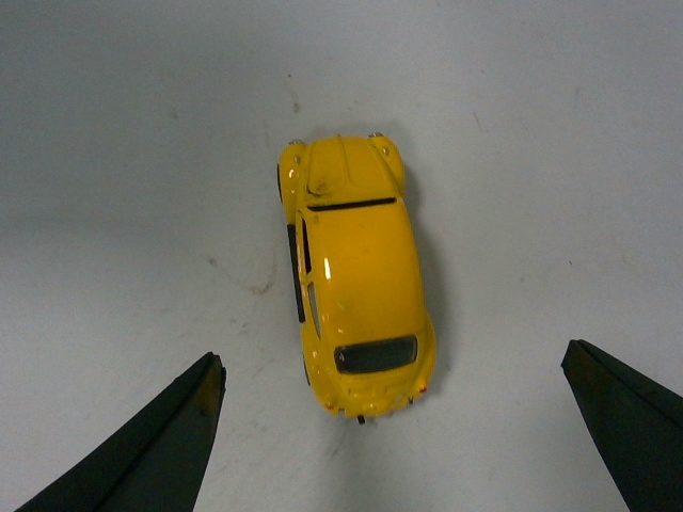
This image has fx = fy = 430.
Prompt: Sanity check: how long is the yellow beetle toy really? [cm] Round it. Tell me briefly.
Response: Estimated 10 centimeters.

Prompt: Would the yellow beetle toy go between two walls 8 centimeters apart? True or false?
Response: True.

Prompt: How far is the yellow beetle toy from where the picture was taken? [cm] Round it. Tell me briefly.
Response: Roughly 13 centimeters from the viewpoint.

